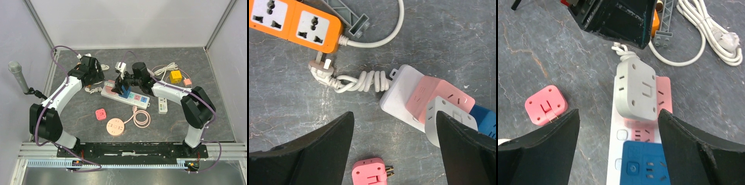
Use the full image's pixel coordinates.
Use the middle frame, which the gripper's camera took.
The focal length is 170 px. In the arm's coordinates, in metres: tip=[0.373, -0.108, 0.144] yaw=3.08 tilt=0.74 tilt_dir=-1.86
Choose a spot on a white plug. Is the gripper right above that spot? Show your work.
White plug: at (321, 71)
Spot straight below the gripper: (378, 92)
Error right in the picture: about -0.079 m
Error up in the picture: about 0.036 m
Picture right, in the arm's axes = (cos(yaw), sin(yaw)) = (cos(3.08), sin(3.08)) = (-0.998, 0.062)
Picture up, in the arm's axes = (-sin(yaw), cos(yaw)) = (-0.062, -0.998)
Move = error right * picture right + error up * picture up = -0.079 * (-0.998, 0.062) + 0.036 * (-0.062, -0.998) = (0.077, -0.041) m
Goal = tip + move = (0.373, -0.108) + (0.077, -0.041) = (0.450, -0.149) m
Distance to move = sqrt(0.077^2 + (-0.041)^2) = 0.087 m
Lined up (within 0.02 m)? 0.087 >= 0.02, so no
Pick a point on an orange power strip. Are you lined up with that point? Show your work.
Orange power strip: at (286, 19)
Spot straight below the gripper: (378, 92)
Error right in the picture: about -0.114 m
Error up in the picture: about 0.099 m
Picture right, in the arm's axes = (cos(yaw), sin(yaw)) = (cos(3.08), sin(3.08)) = (-0.998, 0.062)
Picture up, in the arm's axes = (-sin(yaw), cos(yaw)) = (-0.062, -0.998)
Move = error right * picture right + error up * picture up = -0.114 * (-0.998, 0.062) + 0.099 * (-0.062, -0.998) = (0.108, -0.106) m
Goal = tip + move = (0.373, -0.108) + (0.108, -0.106) = (0.481, -0.214) m
Distance to move = sqrt(0.108^2 + (-0.106)^2) = 0.151 m
Lined up (within 0.02 m)? 0.151 >= 0.02, so no
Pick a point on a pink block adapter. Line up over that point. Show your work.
Pink block adapter: at (439, 94)
Spot straight below the gripper: (378, 92)
Error right in the picture: about 0.063 m
Error up in the picture: about 0.009 m
Picture right, in the arm's axes = (cos(yaw), sin(yaw)) = (cos(3.08), sin(3.08)) = (-0.998, 0.062)
Picture up, in the arm's axes = (-sin(yaw), cos(yaw)) = (-0.062, -0.998)
Move = error right * picture right + error up * picture up = 0.063 * (-0.998, 0.062) + 0.009 * (-0.062, -0.998) = (-0.063, -0.005) m
Goal = tip + move = (0.373, -0.108) + (-0.063, -0.005) = (0.310, -0.113) m
Distance to move = sqrt((-0.063)^2 + (-0.005)^2) = 0.063 m
Lined up to begin with (within 0.02 m)? 0.063 >= 0.02, so no
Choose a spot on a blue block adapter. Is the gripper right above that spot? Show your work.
Blue block adapter: at (491, 123)
Spot straight below the gripper: (378, 92)
Error right in the picture: about 0.143 m
Error up in the picture: about -0.035 m
Picture right, in the arm's axes = (cos(yaw), sin(yaw)) = (cos(3.08), sin(3.08)) = (-0.998, 0.062)
Picture up, in the arm's axes = (-sin(yaw), cos(yaw)) = (-0.062, -0.998)
Move = error right * picture right + error up * picture up = 0.143 * (-0.998, 0.062) + (-0.035) * (-0.062, -0.998) = (-0.141, 0.044) m
Goal = tip + move = (0.373, -0.108) + (-0.141, 0.044) = (0.232, -0.064) m
Distance to move = sqrt((-0.141)^2 + 0.044^2) = 0.148 m
Lined up (within 0.02 m)? 0.148 >= 0.02, so no
